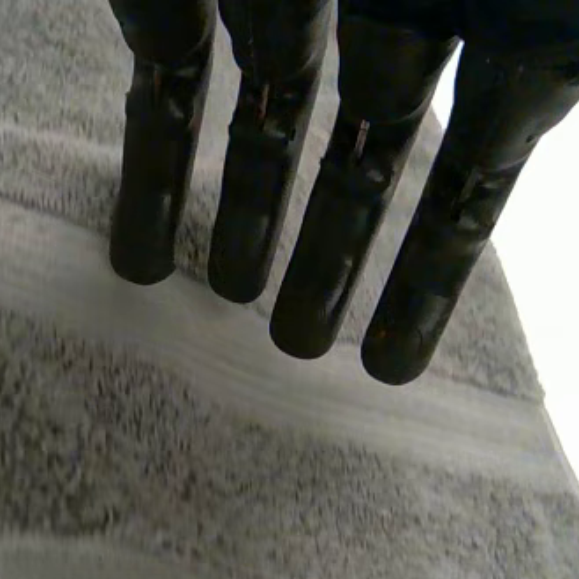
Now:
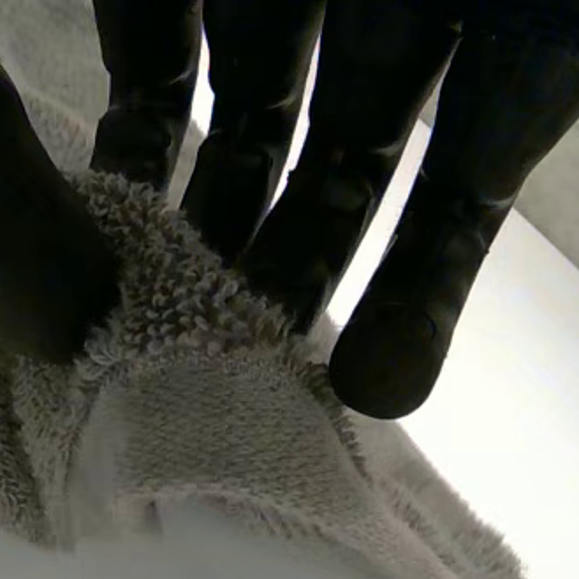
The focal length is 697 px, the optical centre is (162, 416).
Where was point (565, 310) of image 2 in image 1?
out of view
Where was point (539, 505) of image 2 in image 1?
out of view
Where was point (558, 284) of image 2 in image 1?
out of view
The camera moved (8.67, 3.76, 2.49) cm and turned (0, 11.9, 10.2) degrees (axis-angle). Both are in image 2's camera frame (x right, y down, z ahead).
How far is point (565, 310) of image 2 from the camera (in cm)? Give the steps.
In image 1: out of view, so can't triangulate
Depth by eye ≈ 47.4 cm
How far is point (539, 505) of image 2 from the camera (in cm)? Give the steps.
In image 1: out of view, so can't triangulate
Depth by eye ≈ 28.1 cm
